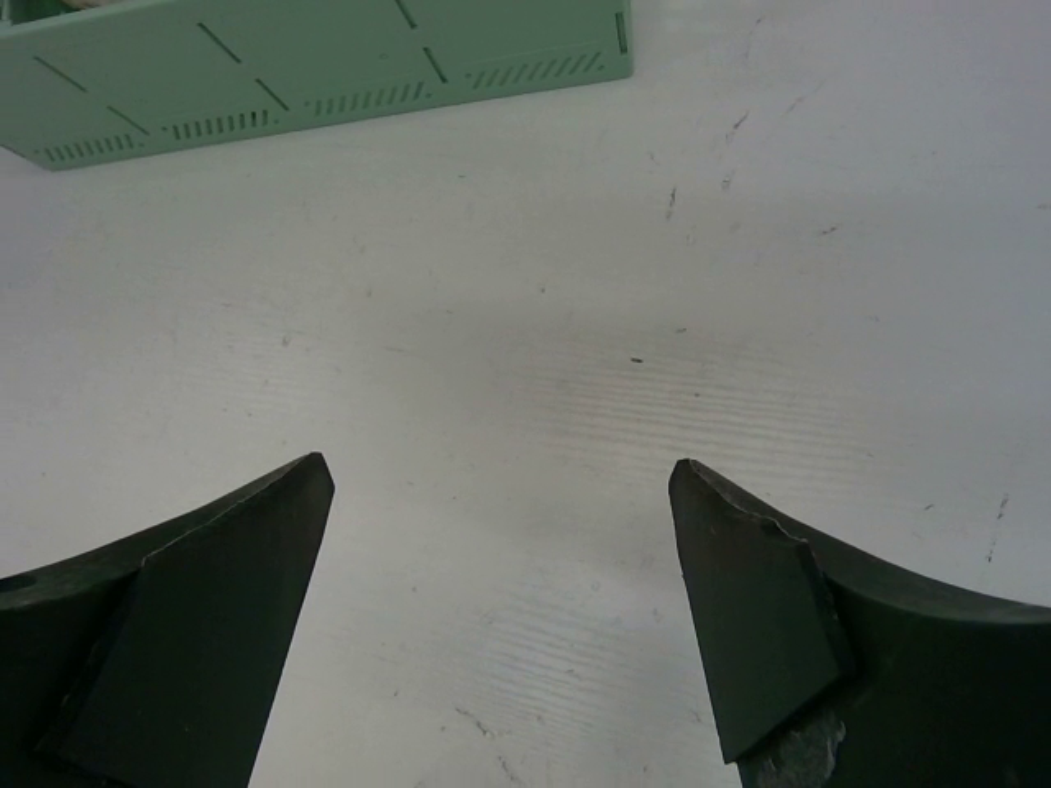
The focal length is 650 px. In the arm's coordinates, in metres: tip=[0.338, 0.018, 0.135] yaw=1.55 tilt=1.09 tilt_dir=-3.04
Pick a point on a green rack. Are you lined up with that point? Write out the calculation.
Green rack: at (133, 77)
Going straight down, the gripper lands at: (577, 499)
Gap right in the picture: about -0.185 m
Gap up in the picture: about 0.180 m
Picture right, in the arm's axes = (cos(yaw), sin(yaw)) = (cos(1.55), sin(1.55)) = (0.021, 1.000)
Picture up, in the arm's axes = (-sin(yaw), cos(yaw)) = (-1.000, 0.021)
Move = gap right * picture right + gap up * picture up = -0.185 * (0.021, 1.000) + 0.180 * (-1.000, 0.021) = (-0.184, -0.181) m
New position = tip + move = (0.338, 0.018) + (-0.184, -0.181) = (0.154, -0.163) m
Distance to move = sqrt((-0.184)^2 + (-0.181)^2) = 0.258 m
Lined up (within 0.02 m)? 0.258 >= 0.02, so no
